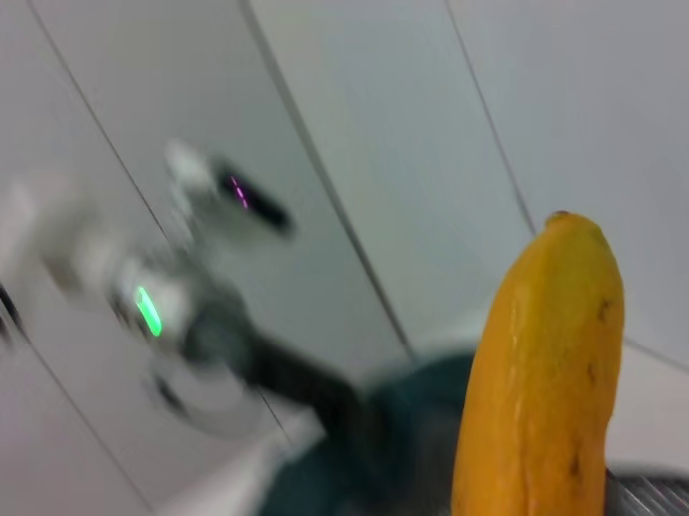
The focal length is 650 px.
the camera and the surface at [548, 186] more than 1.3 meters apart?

no

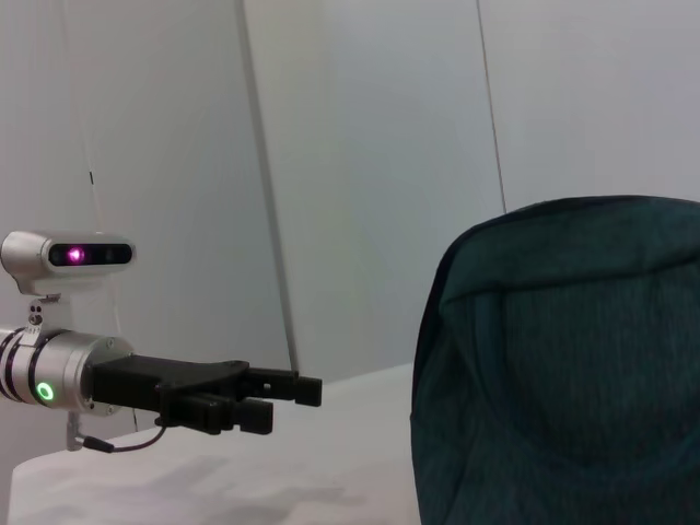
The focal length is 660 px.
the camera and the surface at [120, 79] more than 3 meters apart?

no

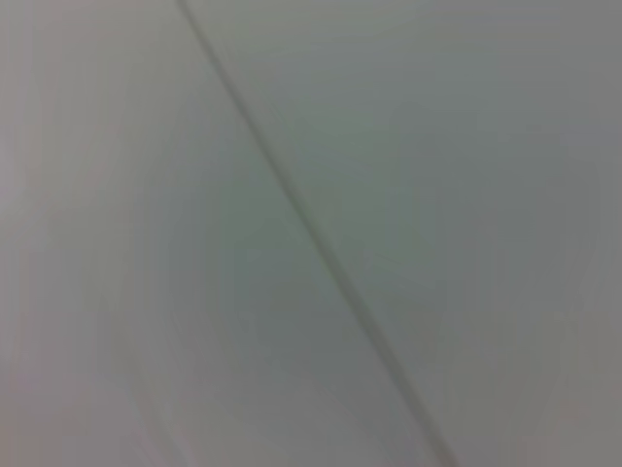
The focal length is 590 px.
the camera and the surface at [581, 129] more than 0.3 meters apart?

yes

